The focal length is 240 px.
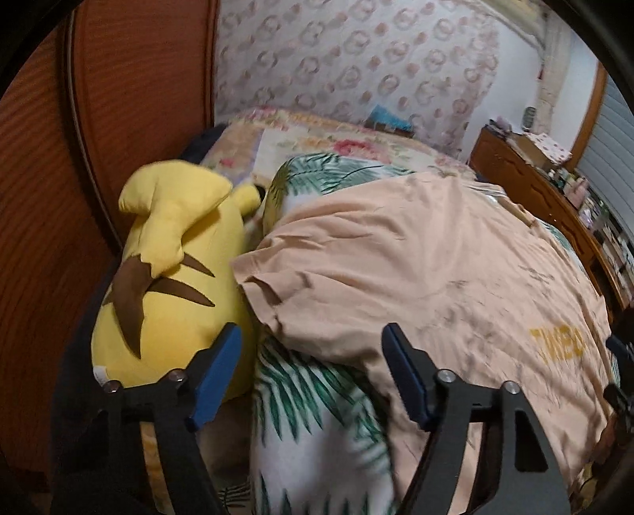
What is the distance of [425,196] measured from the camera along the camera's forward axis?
0.828ft

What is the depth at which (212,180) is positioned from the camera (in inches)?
12.08

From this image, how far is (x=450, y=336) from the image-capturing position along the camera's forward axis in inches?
5.98

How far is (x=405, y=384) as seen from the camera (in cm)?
7.9

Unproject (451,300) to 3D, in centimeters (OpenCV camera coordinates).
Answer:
(11.3, 2.7, 17.0)

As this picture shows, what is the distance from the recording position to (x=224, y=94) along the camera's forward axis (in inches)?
60.98

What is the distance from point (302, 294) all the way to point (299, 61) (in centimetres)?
196.2

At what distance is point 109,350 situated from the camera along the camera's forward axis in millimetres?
173

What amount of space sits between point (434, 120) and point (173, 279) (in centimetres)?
214.2

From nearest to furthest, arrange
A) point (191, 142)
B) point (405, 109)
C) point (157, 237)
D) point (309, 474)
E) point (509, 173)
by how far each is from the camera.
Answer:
point (309, 474) → point (157, 237) → point (191, 142) → point (509, 173) → point (405, 109)

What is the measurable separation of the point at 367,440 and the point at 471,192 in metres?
0.360

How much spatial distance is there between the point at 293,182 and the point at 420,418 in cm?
22.6

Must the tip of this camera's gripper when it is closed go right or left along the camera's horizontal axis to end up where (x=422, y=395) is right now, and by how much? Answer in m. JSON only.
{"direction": "right", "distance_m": 0.037}

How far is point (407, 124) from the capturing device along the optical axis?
1569 millimetres

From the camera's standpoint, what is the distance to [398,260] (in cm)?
18.6

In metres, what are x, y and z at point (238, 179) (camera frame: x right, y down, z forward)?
(-0.182, -0.222, 0.575)

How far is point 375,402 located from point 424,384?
6.3 cm

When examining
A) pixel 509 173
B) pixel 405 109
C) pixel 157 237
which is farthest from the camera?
pixel 405 109

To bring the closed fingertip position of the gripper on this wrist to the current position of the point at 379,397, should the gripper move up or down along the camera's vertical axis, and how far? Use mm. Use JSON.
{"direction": "down", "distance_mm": 38}

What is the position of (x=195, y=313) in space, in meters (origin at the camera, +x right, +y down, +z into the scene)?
(-0.118, 0.049, 0.229)

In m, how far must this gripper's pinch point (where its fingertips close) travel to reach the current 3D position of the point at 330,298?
0.021

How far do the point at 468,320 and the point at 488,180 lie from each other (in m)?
2.076

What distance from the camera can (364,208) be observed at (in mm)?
211

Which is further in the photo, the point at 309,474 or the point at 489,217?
the point at 489,217

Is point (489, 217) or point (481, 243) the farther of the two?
point (489, 217)

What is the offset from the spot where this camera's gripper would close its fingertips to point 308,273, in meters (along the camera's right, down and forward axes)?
(-0.001, -0.031, 0.017)

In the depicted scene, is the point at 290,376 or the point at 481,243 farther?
the point at 481,243
